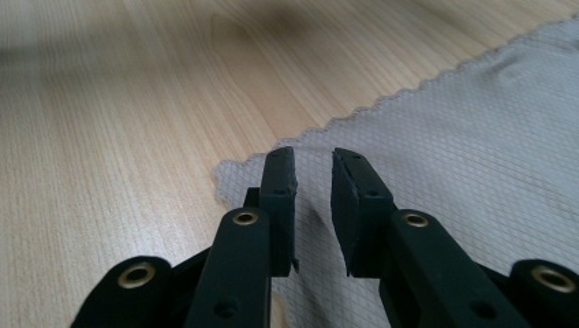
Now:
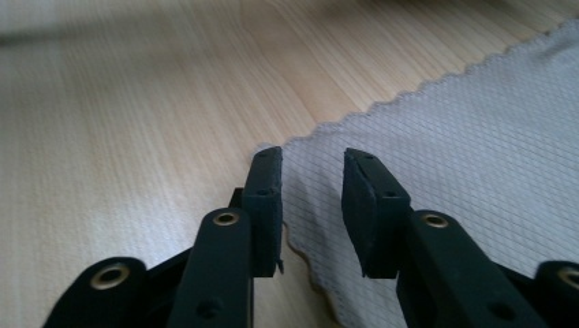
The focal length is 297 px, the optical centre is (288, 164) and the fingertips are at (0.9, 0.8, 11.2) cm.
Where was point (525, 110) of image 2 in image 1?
[472, 122]
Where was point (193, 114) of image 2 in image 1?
[162, 133]
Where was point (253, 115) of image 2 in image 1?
[218, 133]
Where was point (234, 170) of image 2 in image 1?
[198, 185]
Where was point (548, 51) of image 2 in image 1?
[496, 66]
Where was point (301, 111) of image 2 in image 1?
[263, 128]
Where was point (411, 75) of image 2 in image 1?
[369, 92]
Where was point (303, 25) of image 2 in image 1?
[270, 46]
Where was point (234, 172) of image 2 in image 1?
[198, 188]
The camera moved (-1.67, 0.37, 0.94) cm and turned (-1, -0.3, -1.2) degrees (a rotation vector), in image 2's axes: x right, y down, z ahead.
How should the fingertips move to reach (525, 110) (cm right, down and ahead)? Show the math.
Match in image 1: (472, 122)
Lens distortion: small
Without the rotation = (472, 122) rotated by (1, 0.3, 1.2) degrees = (476, 120)
Disparity in x = 476 - 525 = -49 px
Pixels from centre = 476 - 288 = 188 px
Depth = (focal length * move right - pixels from centre * move ahead) / disparity = (297 * (-1.67) - 188 * 0.94) / (-49) = (-495.99 - 176.72) / (-49) = -672.71 / (-49) = 13.7 cm
Right of the camera = (x - centre x) * depth / focal length = (525 - 288) * 13.7 / 297 = 10.9 cm
Down from the camera = (y - centre y) * depth / focal length = (110 - 164) * 13.7 / 297 = -2.5 cm
From the fingertips = (right, down, depth) - fingertips = (10.9, -2.5, 13.7) - (0.9, 0.8, 11.2) = (10.0, -3.3, 2.5) cm
If I closed now, would that point be between the fingertips? no
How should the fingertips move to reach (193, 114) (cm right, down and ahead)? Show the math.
Match in image 1: (162, 133)
Lens distortion: small
Without the rotation = (162, 133) rotated by (1, 0.3, 1.2) degrees = (164, 125)
Disparity in x = 164 - 193 = -29 px
Pixels from centre = 164 - 288 = -124 px
Depth = (focal length * move right - pixels from centre * move ahead) / disparity = (297 * (-1.67) - (-124) * 0.94) / (-29) = (-495.99 - (-116.56)) / (-29) = -379.43 / (-29) = 13.1 cm
Right of the camera = (x - centre x) * depth / focal length = (193 - 288) * 13.1 / 297 = -4.2 cm
Down from the camera = (y - centre y) * depth / focal length = (114 - 164) * 13.1 / 297 = -2.2 cm
From the fingertips = (right, down, depth) - fingertips = (-4.2, -2.2, 13.1) - (0.9, 0.8, 11.2) = (-5.1, -3.0, 1.9) cm
If I closed now, would that point be between the fingertips? no
